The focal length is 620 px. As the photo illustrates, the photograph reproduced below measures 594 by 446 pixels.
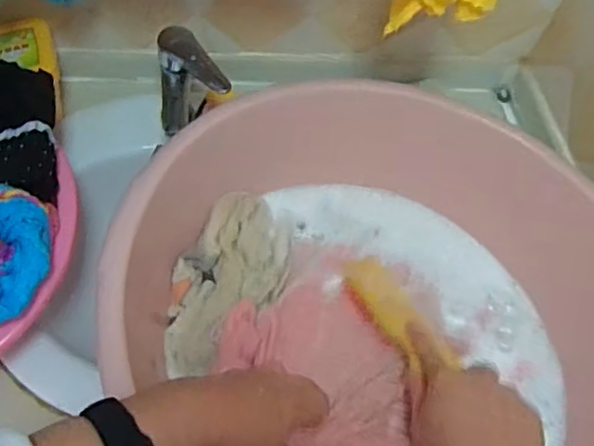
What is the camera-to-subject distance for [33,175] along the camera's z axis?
0.596 meters

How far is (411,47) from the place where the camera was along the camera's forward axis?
85.4cm

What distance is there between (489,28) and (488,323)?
384 millimetres

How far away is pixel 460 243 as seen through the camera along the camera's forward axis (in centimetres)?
74.1

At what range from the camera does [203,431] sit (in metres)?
0.414

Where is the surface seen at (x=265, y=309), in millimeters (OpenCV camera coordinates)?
(-36, 79, 625)

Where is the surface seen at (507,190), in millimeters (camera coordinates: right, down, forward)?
(195, -39, 677)

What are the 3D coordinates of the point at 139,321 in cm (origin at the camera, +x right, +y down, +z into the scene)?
(-16.3, 9.9, 63.3)

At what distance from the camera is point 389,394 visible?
58.5 centimetres

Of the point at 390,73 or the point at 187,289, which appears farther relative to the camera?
the point at 390,73

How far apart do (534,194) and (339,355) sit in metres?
0.242

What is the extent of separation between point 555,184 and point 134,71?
532 millimetres

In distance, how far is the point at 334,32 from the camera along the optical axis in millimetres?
826

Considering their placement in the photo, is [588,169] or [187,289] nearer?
[187,289]

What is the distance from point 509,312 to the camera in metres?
0.714

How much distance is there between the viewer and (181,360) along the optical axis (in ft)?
2.049

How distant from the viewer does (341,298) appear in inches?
25.78

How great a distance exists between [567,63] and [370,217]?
0.304 meters

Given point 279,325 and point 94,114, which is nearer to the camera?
point 279,325

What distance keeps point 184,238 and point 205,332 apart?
11.2cm

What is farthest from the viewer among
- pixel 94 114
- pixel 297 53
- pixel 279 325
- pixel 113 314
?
pixel 297 53

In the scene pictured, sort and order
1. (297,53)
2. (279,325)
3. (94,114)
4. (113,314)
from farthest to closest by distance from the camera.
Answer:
(297,53) > (94,114) > (279,325) > (113,314)

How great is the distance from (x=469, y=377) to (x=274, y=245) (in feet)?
0.780
